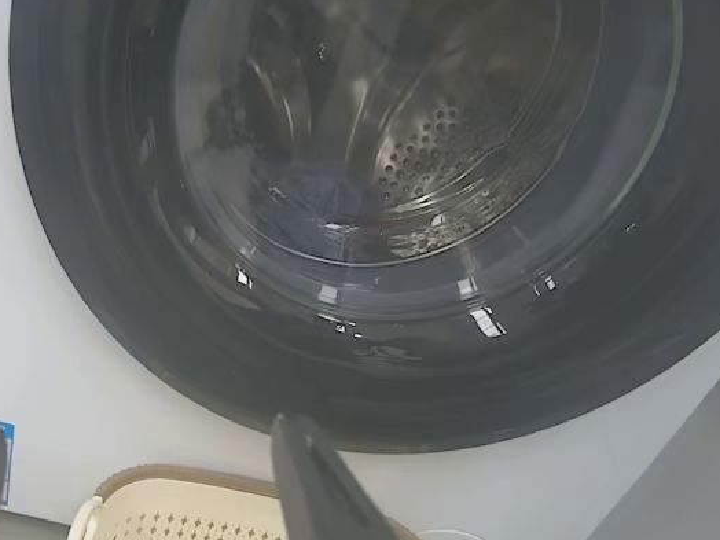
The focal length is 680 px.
Compare the depth of the spot at pixel (397, 219) and the spot at pixel (121, 103); which is closer to the camera?
A: the spot at pixel (397, 219) B: the spot at pixel (121, 103)
B

Now find how far the spot at pixel (493, 375) is from the spot at pixel (701, 518).
A: 68.1 centimeters B: 40.8 centimeters
A

what depth is the spot at pixel (92, 357) at
A: 349.0 centimeters B: 94.7 centimeters C: 181.8 centimeters D: 49.3 centimeters
D

Could you tell me how far apart the spot at pixel (256, 184) and the spot at pixel (24, 514) really are?
A: 75.8 centimeters B: 152.5 centimeters C: 18.7 centimeters D: 37.7 centimeters
D

Tell me the distance between the camera and the spot at pixel (24, 514).
A: 56.1 centimeters B: 88.9 centimeters C: 35.4 centimeters D: 22.3 centimeters
A

What's the camera depth reading for the spot at pixel (493, 375)?
A: 75.6 centimeters B: 50.1 centimeters
B

Give me the depth of the spot at pixel (256, 184).
A: 47.7 centimeters B: 205.0 centimeters C: 425.1 centimeters D: 98.9 centimeters
A

What's the range from the camera to the spot at pixel (701, 518)?
A: 869.8 centimeters B: 102.4 centimeters C: 208.9 centimeters D: 426.3 centimeters
B

